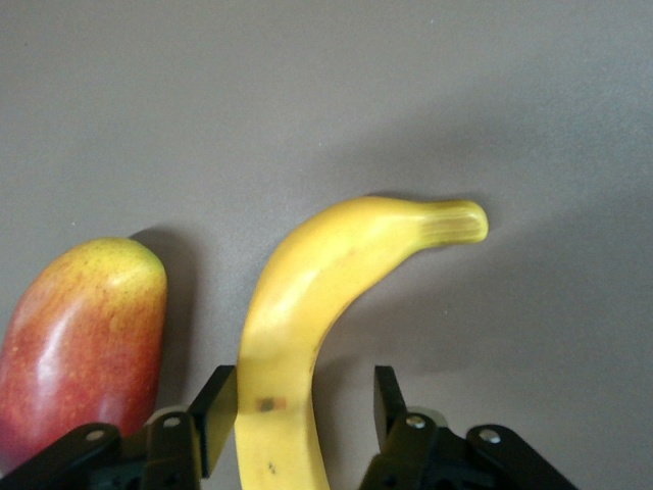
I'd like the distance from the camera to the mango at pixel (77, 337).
approximately 15.2cm
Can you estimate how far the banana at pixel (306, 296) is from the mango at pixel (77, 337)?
approximately 9.1cm
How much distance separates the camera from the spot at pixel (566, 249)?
approximately 16.5cm
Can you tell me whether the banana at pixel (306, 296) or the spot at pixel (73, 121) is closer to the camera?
the banana at pixel (306, 296)
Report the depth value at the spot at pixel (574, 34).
approximately 15.8cm
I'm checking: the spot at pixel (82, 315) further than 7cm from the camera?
yes
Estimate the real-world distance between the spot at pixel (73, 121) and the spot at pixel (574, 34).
approximately 23.6cm
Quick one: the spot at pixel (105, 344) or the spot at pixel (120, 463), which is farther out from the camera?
the spot at pixel (105, 344)
